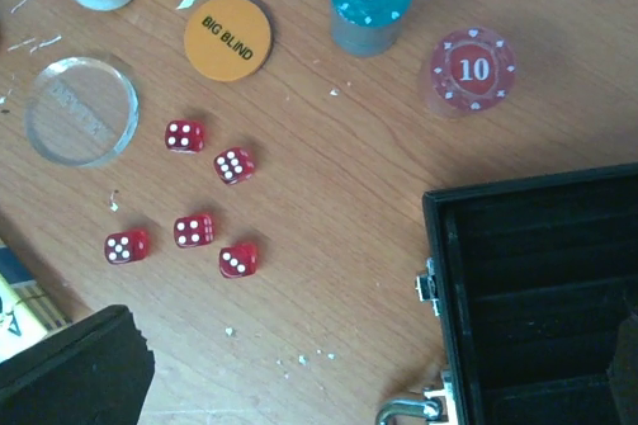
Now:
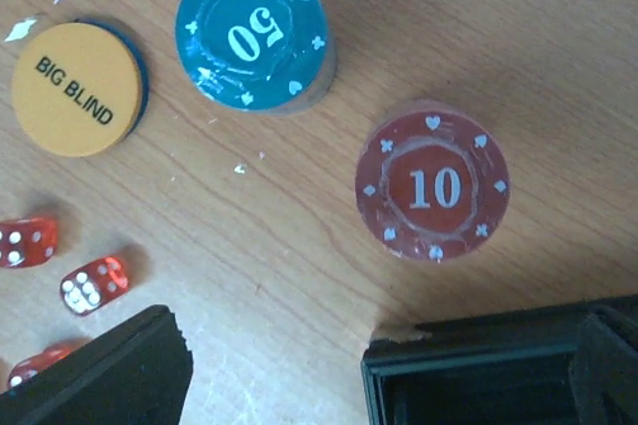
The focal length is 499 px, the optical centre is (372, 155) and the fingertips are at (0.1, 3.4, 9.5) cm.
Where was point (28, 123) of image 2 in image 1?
[194, 59]
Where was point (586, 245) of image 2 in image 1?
[561, 143]
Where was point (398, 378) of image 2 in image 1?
[447, 205]
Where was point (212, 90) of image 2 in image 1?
[348, 14]
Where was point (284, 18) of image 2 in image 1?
out of view
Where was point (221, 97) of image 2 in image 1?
[353, 18]
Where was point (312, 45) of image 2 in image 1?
out of view
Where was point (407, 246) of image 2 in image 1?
[459, 102]
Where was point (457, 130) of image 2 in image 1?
[487, 37]
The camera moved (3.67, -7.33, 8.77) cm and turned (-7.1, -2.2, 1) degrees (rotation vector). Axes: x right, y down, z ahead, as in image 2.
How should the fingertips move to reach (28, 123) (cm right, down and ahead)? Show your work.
In image 1: (194, 59)
Lens distortion: small
With the camera's turn undone = (194, 59) rotated by (7.1, 2.2, -1) degrees = (208, -2)
Disparity in x = 208 - 28 = 180 px
Pixels from centre = 208 - 372 = -164 px
Depth = (focal length * move right - pixels from centre * move ahead) / disparity = (499 * 3.67 - (-164) * 8.77) / 180 = (1831.33 - (-1438.28)) / 180 = 3269.61 / 180 = 18.2 cm
Right of the camera: about -12.7 cm
Down from the camera: about -1.2 cm
From the fingertips = (right, down, depth) - fingertips = (-12.7, -1.2, 18.2) - (0.1, 3.4, 9.5) = (-12.8, -4.6, 8.7) cm
Between the fingers? no
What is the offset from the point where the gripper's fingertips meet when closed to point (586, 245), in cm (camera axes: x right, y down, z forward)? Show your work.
In image 1: (561, 143)
Lens distortion: small
With the camera's turn undone = (561, 143) rotated by (7.1, 2.2, -1) degrees = (585, 76)
Disparity in y = 76 - 245 = -169 px
Pixels from centre = 76 - 155 = -79 px
Depth = (focal length * move down - pixels from centre * move ahead) / disparity = (499 * (-7.33) - (-79) * 8.77) / (-169) = (-3657.67 - (-692.83)) / (-169) = -2964.84 / (-169) = 17.5 cm
Right of the camera = (x - centre x) * depth / focal length = (586 - 372) * 17.5 / 499 = 7.5 cm
Down from the camera = (y - centre y) * depth / focal length = (245 - 155) * 17.5 / 499 = 3.2 cm
From the fingertips = (right, down, depth) - fingertips = (7.5, 3.2, 17.5) - (0.1, 3.4, 9.5) = (7.4, -0.2, 8.0) cm
Between the fingers? no
